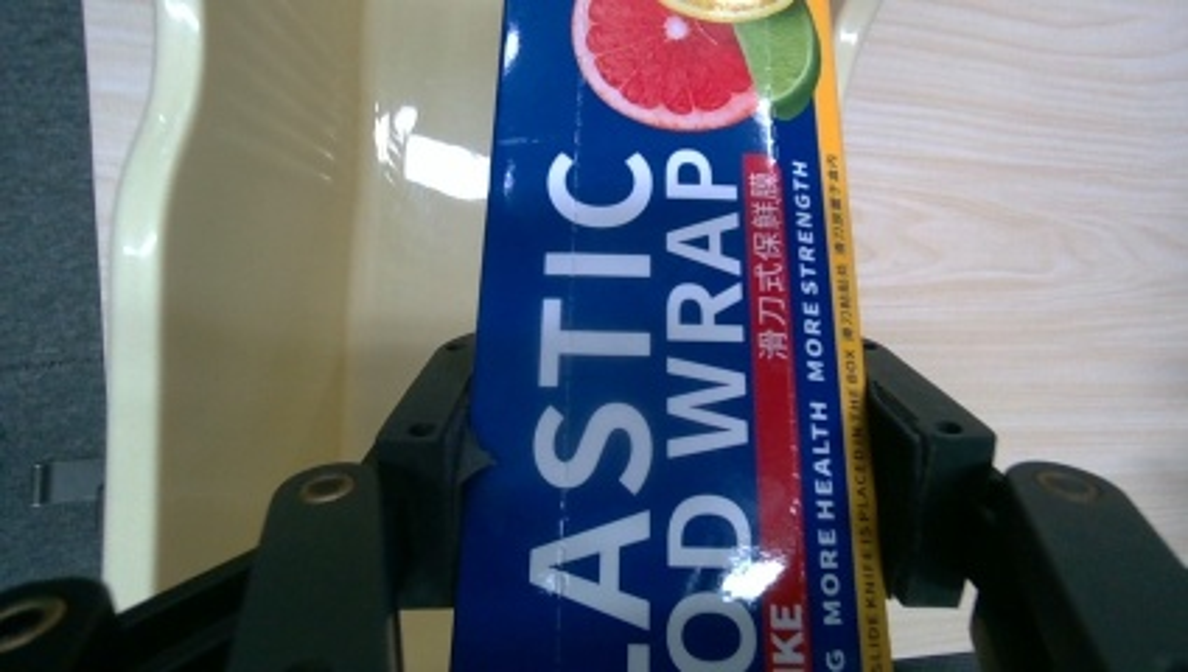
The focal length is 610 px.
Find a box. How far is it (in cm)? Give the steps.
Location: (659, 365)
Endpoints: (477, 336), (858, 336)
Size in the image = 858 − 477 = 381 px
True size ≈ 5.4 cm
Depth = focal length × true size / size in the image = 610 × 5.4 / 381 = 8.6 cm
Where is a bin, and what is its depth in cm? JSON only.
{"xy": [278, 211], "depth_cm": 18.7}
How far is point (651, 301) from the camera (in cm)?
8.6
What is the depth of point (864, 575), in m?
0.077
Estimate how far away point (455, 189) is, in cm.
28.3
